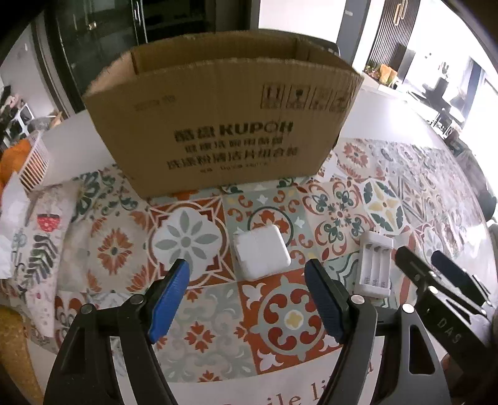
open gripper how much for the white power adapter seen at <260, 248>? In inches, please. -> roughly 1.7 inches
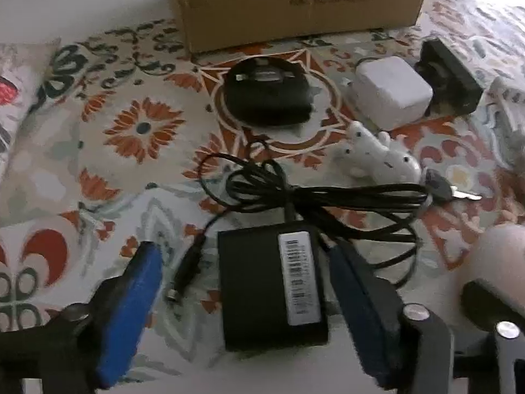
open gripper how much for the black power adapter seen at <269, 267>? In inches, please. -> roughly 1.5 inches
